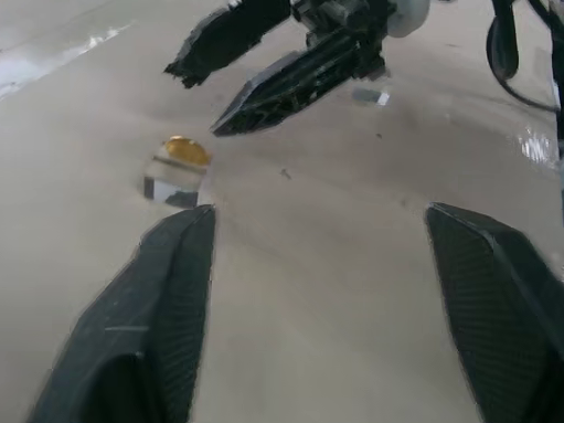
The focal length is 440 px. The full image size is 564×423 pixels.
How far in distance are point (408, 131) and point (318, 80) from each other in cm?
10.2

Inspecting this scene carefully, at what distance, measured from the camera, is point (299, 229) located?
19.1 centimetres

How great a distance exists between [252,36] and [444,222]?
0.554 ft

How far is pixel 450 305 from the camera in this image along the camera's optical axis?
0.092m

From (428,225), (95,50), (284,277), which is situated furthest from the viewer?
(95,50)

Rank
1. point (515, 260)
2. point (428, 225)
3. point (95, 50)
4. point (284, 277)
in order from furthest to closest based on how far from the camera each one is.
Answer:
point (95, 50)
point (284, 277)
point (428, 225)
point (515, 260)

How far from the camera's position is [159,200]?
7.47 inches

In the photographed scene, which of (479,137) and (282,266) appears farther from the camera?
(479,137)

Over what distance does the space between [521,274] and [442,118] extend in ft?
0.812

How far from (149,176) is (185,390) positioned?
131 millimetres

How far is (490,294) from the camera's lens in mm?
73

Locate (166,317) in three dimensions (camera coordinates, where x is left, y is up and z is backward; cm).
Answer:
(1.7, -1.6, -6.4)

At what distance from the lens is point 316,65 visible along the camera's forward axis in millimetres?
187

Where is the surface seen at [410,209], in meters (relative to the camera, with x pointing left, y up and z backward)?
(-0.064, 0.001, -0.219)

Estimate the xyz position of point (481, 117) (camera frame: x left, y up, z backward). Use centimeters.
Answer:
(-14.2, 6.7, -30.6)

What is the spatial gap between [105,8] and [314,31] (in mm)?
180

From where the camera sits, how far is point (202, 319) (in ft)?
0.270

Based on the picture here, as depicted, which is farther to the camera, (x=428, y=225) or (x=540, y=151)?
(x=540, y=151)

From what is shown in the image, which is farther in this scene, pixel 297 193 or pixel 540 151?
pixel 540 151

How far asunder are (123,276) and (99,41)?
9.84 inches

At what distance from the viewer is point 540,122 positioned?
1.057ft

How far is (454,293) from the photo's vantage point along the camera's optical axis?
9.1cm

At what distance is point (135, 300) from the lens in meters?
0.064
